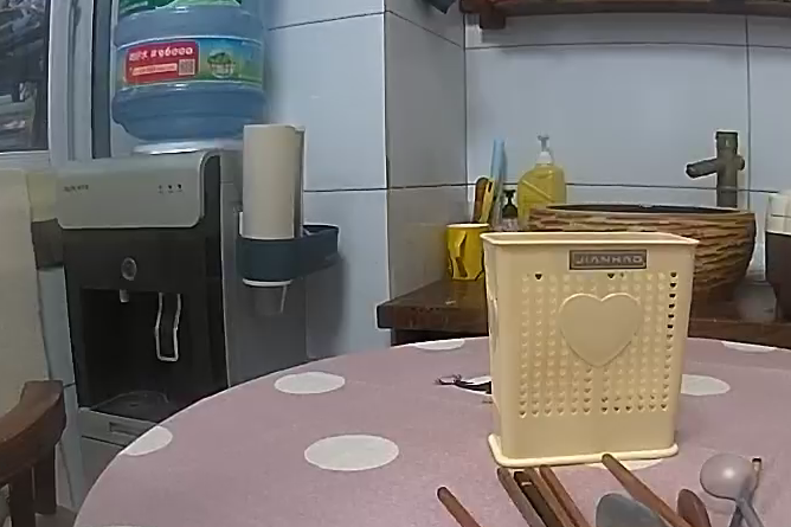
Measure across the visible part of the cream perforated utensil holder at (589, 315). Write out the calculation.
True span ≈ 13.6 cm
Edges: (490, 349), (683, 349)
Span in pixels = 683 − 490 = 193 px
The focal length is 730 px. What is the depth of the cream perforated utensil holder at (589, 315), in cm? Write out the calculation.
Depth = focal length × true span / span in pixels = 730 × 13.6 / 193 = 51.4 cm
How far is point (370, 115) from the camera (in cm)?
115.6
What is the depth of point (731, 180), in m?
1.294
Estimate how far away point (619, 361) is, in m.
0.490
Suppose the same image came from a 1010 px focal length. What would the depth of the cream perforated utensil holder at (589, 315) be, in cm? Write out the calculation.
Depth = focal length × true span / span in pixels = 1010 × 13.6 / 193 = 71.2 cm
